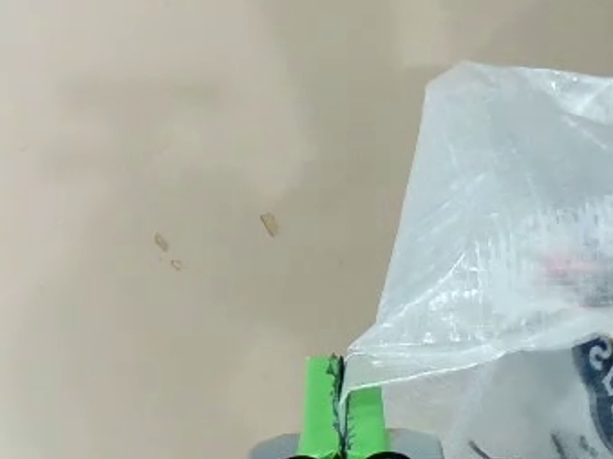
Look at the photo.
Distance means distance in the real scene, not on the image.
How far is the spot at pixel [266, 257] located from the spot at pixel [13, 293]? 14.9 cm
How far is the spot at pixel [198, 430] located from the spot at pixel [13, 364]? 11.6 cm
How far is the spot at pixel [306, 51] located from the spot at pixel [275, 273]? 11.6 cm
Say whether the spot at pixel [275, 273] is located less than 50 cm from the camera that shot this. True or false? true
